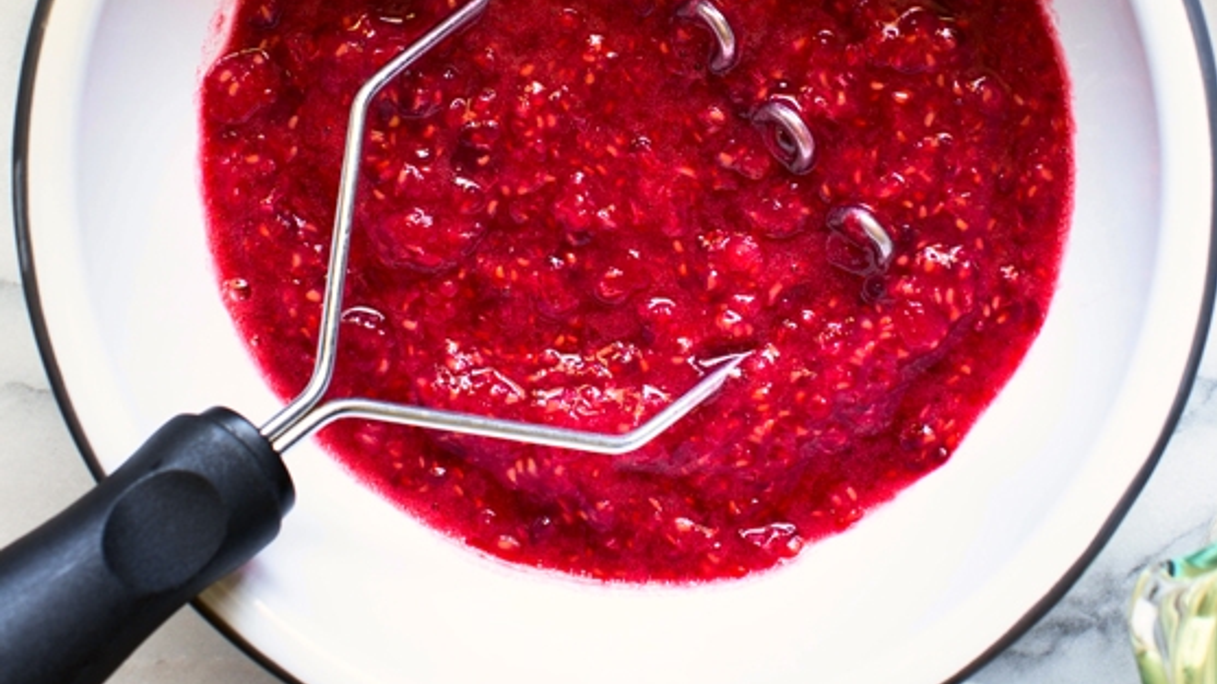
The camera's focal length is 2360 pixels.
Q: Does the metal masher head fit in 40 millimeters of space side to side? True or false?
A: false
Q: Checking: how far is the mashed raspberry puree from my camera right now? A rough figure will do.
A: 467 millimeters
